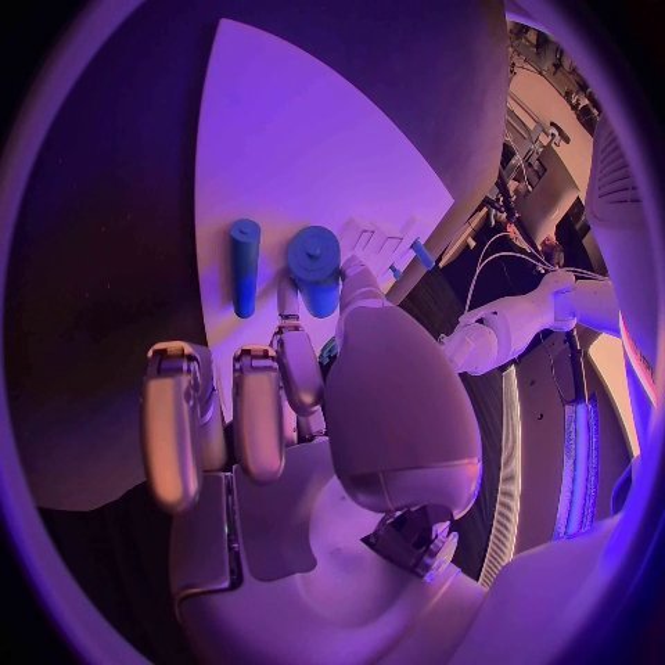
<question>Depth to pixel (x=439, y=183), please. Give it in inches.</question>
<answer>7.1 in.</answer>
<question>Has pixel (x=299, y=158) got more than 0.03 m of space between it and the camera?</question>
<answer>Yes.</answer>
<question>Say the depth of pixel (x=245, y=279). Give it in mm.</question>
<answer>90 mm.</answer>
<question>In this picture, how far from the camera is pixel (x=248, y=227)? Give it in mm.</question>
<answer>76 mm.</answer>
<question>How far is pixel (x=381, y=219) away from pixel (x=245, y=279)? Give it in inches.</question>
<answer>5.1 in.</answer>
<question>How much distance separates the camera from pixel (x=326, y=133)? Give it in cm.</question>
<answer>7.1 cm.</answer>
